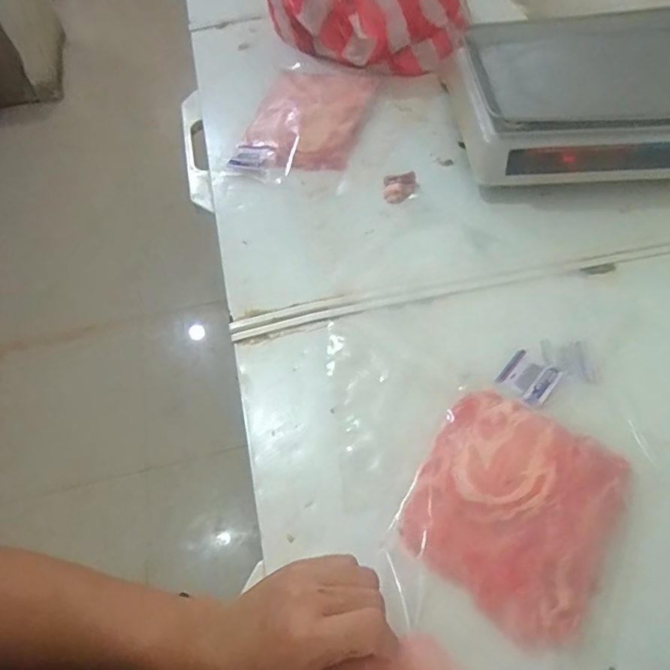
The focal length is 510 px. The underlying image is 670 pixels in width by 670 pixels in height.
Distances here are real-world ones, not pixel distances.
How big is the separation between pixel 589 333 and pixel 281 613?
0.44 metres

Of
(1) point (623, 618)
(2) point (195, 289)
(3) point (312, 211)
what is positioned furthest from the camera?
(2) point (195, 289)

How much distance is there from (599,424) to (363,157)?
470mm

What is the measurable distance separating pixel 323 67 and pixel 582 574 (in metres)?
0.82

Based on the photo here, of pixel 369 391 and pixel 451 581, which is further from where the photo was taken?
pixel 369 391

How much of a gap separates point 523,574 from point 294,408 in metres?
0.26

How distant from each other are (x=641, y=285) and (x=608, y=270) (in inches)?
1.60

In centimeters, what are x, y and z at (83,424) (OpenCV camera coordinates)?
(-99.9, 35.4, 203.1)

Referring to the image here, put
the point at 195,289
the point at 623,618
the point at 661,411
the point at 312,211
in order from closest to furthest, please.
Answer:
the point at 623,618, the point at 661,411, the point at 312,211, the point at 195,289

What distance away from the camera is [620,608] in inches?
16.20

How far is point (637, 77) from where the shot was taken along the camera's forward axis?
2.358 ft

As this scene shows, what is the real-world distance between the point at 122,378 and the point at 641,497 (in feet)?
6.33

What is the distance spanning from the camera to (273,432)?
0.52 meters

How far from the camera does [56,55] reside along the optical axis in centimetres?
225.3

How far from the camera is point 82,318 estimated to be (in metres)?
2.03

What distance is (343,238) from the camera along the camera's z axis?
66.3cm

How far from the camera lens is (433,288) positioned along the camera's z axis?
0.60 m

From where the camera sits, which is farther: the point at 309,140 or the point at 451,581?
the point at 309,140

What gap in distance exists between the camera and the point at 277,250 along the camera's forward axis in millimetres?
661

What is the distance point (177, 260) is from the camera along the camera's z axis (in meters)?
1.98

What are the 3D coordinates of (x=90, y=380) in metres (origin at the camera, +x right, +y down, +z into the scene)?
(-0.962, 0.179, 2.011)

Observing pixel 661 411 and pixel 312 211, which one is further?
pixel 312 211

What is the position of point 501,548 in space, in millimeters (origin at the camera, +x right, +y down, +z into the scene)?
(140, 180, 429)
